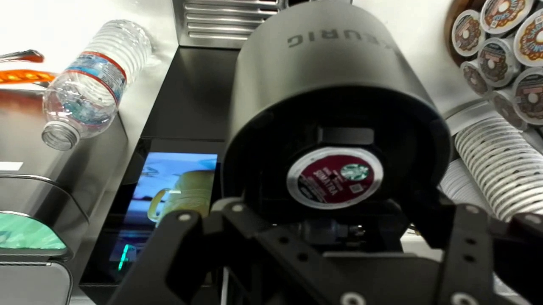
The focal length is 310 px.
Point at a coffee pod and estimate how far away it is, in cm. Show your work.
Position in the image: (468, 34)
Edge pixels: (451, 38), (482, 29)
Span in pixels = √((482 - 451)² + (38 - 29)²) = 32 px
Physical span ≈ 4.0 cm
Depth = focal length · physical span / span in pixels = 310 · 4.0 / 32 = 38.8 cm
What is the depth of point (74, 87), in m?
0.285
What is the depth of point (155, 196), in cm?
22.3
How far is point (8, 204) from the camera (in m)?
0.326
